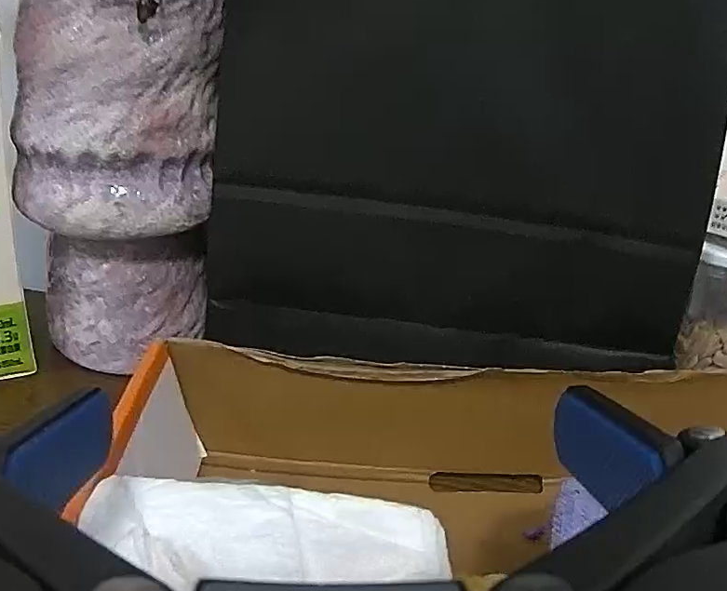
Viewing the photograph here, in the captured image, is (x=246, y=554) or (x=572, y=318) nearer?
(x=246, y=554)

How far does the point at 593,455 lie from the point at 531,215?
22.8cm

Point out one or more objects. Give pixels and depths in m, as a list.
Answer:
- open cardboard box (432, 421): 0.331 m
- white folded cloth (264, 532): 0.207 m

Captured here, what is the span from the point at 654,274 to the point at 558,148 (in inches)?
3.31

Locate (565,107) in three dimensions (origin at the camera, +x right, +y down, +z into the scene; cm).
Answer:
(9.7, -8.8, 31.3)

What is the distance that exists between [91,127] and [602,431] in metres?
0.29

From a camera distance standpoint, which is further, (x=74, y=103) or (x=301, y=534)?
(x=74, y=103)

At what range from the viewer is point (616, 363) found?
359 mm

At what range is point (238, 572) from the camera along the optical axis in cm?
19.5

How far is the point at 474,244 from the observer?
34.6 cm

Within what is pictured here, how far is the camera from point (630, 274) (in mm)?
340

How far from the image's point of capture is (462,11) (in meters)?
0.30

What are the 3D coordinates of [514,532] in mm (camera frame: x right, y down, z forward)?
(72, 115, 316)

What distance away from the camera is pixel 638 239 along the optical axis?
33.2cm

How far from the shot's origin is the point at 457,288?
35.6cm

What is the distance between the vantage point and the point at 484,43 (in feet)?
1.01

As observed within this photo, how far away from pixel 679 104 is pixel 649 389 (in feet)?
0.46
